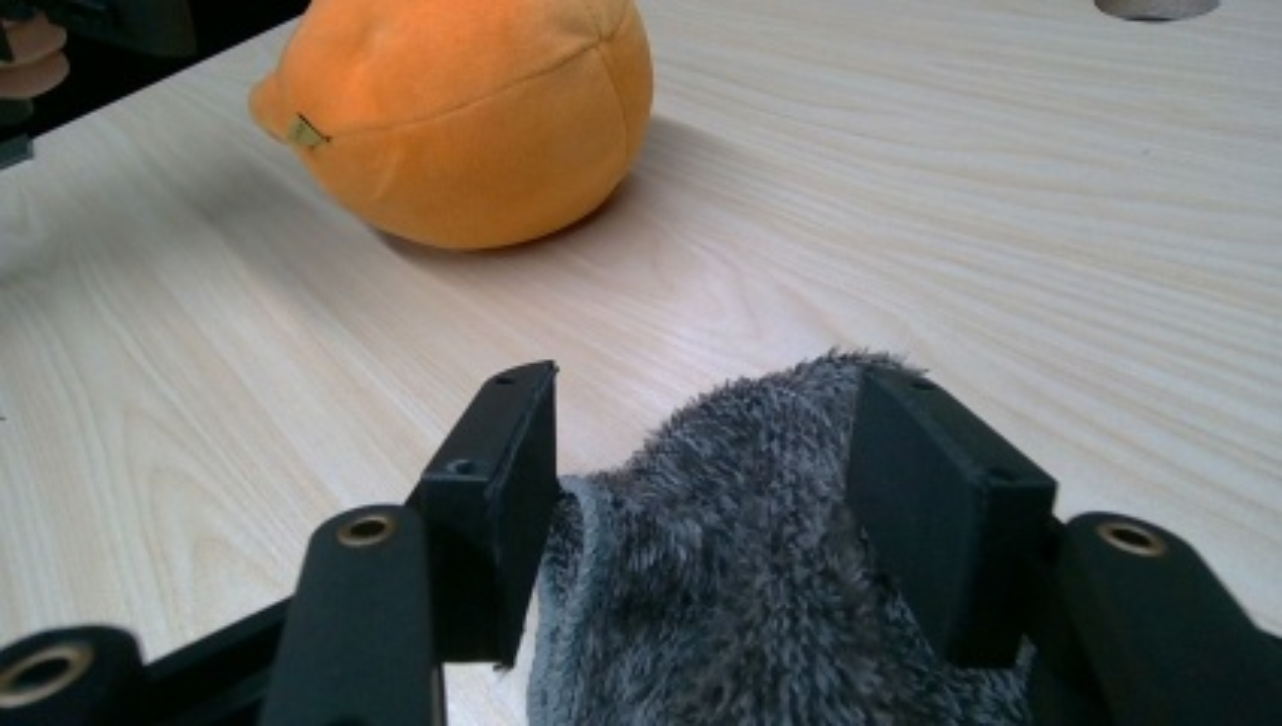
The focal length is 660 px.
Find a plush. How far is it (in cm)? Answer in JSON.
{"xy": [455, 110], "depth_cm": 21.3}
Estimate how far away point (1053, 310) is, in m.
0.199
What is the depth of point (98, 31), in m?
0.217
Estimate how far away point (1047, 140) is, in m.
0.255
